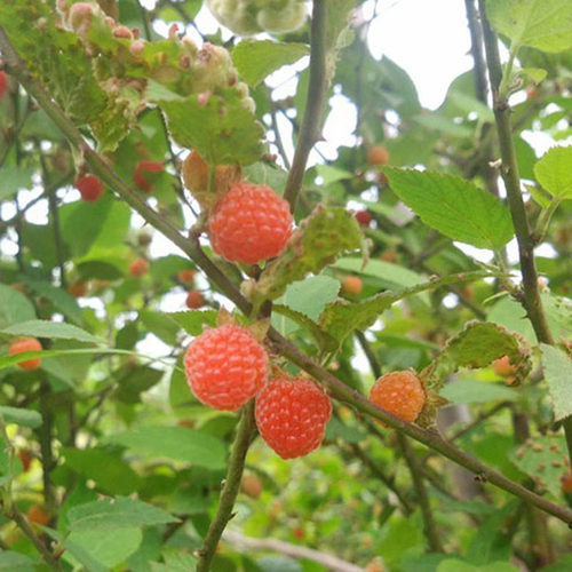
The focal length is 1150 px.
depth of the orange raspberry located at (399, 395)
Measure in inches.
Roughly 9.0 in

Report the depth value at the serrated green leaf located at (453, 207). Measure in inches.
Roughly 10.0 in

Judging by the image, how wide do you think the raspberry located at (225, 366) is (inches)?
Roughly 0.6 in

Depth estimate for the green leaf located at (376, 304), please. Measure in inches.
Roughly 8.8 in

Estimate the orange raspberry located at (399, 395)'s real width, not how big it looks in the image. Measure in inches.
Roughly 0.4 in

